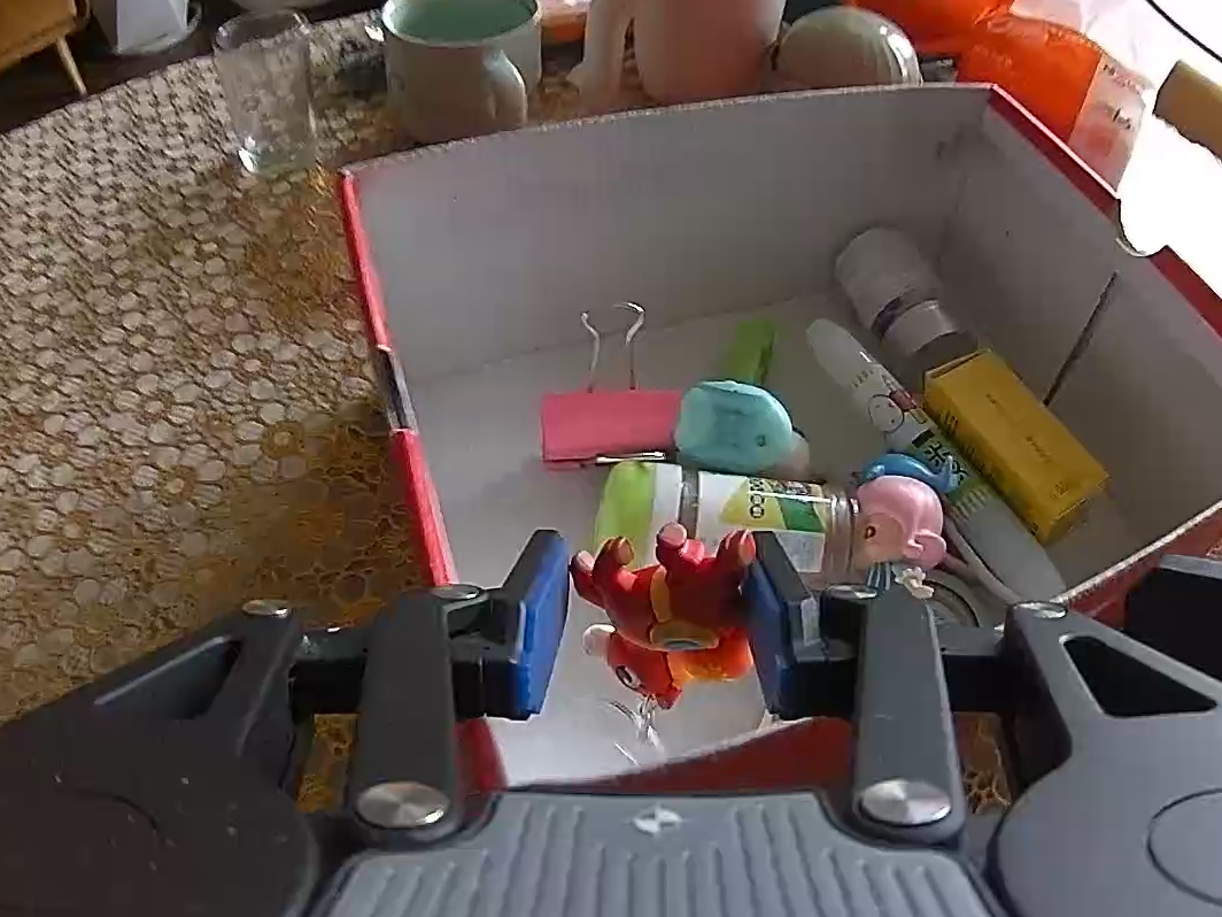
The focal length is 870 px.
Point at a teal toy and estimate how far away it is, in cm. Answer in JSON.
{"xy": [740, 425], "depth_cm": 27.9}
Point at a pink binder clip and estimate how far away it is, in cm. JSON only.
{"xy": [608, 425], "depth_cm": 29.6}
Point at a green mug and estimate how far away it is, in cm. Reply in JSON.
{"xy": [458, 63], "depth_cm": 40.4}
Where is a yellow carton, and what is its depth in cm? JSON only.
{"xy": [1010, 460], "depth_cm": 27.1}
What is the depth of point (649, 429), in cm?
29.6
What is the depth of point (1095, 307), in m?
0.315
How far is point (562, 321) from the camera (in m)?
0.344
